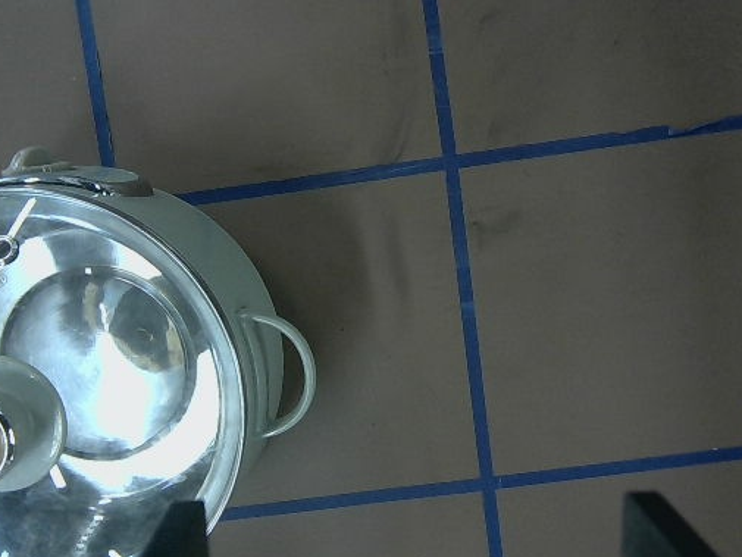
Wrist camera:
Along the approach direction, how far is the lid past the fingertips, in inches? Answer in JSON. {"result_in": 6.6}
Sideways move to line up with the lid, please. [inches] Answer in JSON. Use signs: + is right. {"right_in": -6.9}
